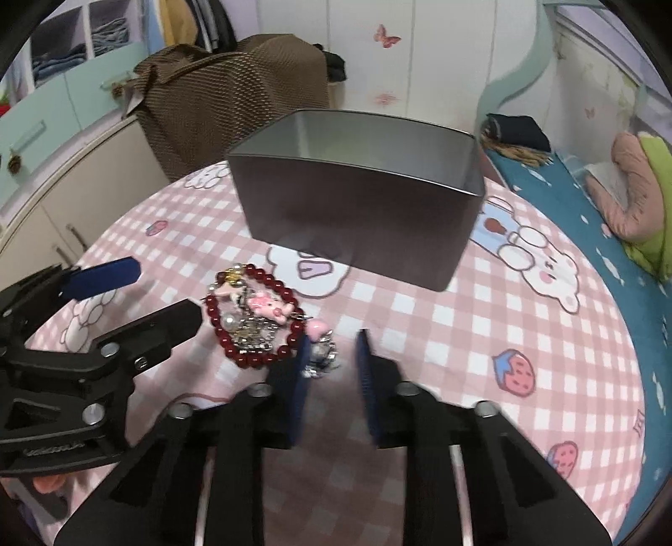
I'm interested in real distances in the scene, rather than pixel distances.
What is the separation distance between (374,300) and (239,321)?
76 millimetres

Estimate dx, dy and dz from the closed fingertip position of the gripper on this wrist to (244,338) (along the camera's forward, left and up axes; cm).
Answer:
(-0.2, 4.6, 0.6)

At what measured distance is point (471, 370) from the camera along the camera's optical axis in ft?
0.381

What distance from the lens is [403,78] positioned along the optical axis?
973 mm

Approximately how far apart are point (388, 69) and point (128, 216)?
1.315m

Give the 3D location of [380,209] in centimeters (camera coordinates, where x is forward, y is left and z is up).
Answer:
(12.1, -2.4, 3.4)

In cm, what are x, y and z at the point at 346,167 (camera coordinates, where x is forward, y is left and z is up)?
(11.0, -0.7, 5.1)

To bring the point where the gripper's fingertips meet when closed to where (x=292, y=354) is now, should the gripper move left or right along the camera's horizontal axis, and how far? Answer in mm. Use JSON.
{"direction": "left", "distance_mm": 20}

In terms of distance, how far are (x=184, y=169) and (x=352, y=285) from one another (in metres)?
0.918

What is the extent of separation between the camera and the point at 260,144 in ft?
0.522

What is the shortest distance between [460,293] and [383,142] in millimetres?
126

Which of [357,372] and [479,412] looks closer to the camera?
[479,412]

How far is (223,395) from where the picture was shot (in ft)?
0.377

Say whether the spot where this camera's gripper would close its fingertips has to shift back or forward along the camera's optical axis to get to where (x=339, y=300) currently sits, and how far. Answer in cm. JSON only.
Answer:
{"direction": "forward", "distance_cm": 1.9}

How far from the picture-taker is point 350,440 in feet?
0.331

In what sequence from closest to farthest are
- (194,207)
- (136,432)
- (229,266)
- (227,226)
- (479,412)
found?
(479,412)
(136,432)
(229,266)
(227,226)
(194,207)

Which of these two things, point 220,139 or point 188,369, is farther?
point 220,139

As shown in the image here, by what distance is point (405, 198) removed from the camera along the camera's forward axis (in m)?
0.110

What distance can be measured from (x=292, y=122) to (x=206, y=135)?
64.0cm

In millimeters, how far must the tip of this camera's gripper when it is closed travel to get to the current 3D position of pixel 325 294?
36

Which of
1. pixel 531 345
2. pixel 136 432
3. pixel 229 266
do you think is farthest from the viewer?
pixel 229 266

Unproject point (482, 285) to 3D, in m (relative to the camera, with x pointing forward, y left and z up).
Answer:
(0.149, -0.098, -0.004)

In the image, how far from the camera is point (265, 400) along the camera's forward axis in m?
0.073

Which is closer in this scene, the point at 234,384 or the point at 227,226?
the point at 234,384

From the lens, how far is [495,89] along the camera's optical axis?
2.753ft

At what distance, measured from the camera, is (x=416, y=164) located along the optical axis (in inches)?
7.17

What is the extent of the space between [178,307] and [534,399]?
0.184 meters
